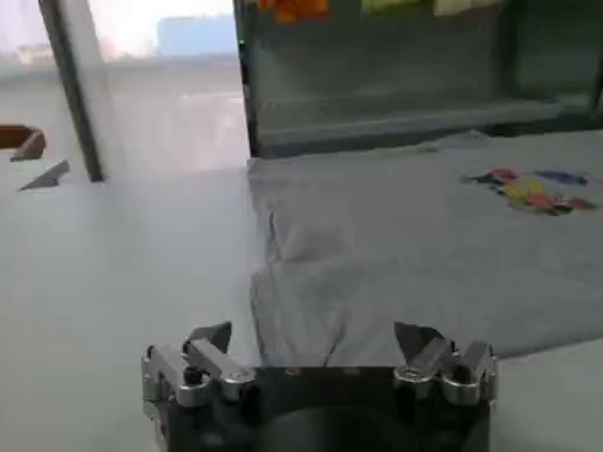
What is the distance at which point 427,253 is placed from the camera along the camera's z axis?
34.6 cm

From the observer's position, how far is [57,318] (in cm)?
29.3

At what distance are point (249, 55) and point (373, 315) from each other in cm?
133.1

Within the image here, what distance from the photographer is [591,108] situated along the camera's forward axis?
114.0cm

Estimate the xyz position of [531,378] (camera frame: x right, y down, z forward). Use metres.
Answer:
(0.123, 0.082, 0.217)

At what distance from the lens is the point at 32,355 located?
257 millimetres

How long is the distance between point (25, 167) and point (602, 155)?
927 mm

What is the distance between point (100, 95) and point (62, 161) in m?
1.03

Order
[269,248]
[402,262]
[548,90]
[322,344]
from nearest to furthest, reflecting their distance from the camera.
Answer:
1. [322,344]
2. [402,262]
3. [269,248]
4. [548,90]

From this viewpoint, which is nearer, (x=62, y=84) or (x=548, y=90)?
(x=548, y=90)

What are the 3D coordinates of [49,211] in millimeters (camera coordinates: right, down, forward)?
(-319, -18, 501)

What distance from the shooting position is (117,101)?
163.3cm

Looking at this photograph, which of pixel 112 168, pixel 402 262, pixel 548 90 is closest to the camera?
pixel 402 262

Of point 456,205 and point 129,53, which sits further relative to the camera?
point 129,53

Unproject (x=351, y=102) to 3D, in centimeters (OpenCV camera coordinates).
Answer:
(17.7, -43.7, 144.7)

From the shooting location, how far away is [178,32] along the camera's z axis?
1.54 meters

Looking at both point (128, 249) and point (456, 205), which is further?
point (456, 205)

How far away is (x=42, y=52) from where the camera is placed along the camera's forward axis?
155.2 centimetres

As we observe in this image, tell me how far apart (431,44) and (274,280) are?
1422 mm

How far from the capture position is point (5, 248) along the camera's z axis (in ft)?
1.35

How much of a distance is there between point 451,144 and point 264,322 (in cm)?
48.6

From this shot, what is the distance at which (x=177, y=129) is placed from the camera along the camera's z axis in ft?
5.54

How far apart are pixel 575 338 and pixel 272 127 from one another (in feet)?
3.45
